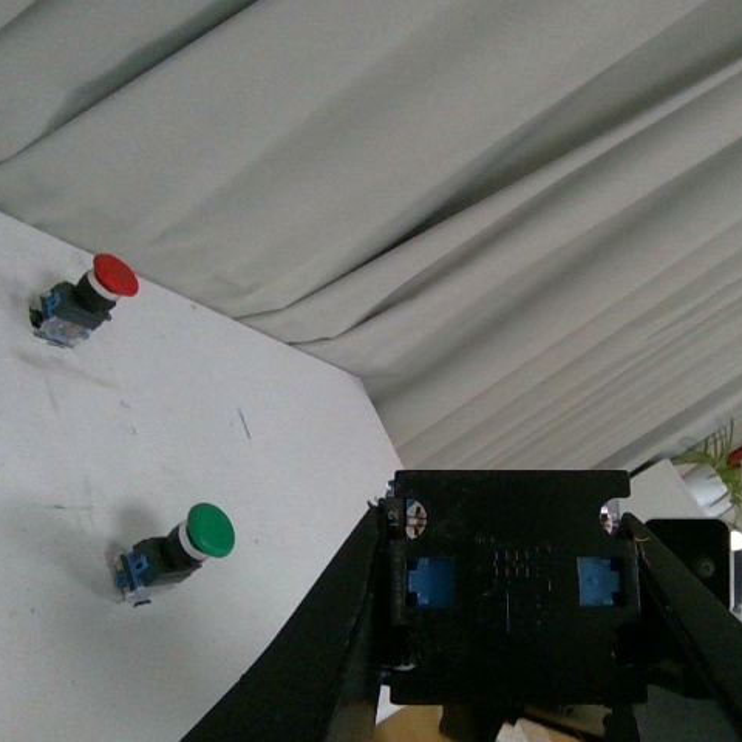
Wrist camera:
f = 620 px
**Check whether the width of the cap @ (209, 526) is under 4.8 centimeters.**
yep

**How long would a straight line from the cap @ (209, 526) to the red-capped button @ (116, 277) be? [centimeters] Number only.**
20.6

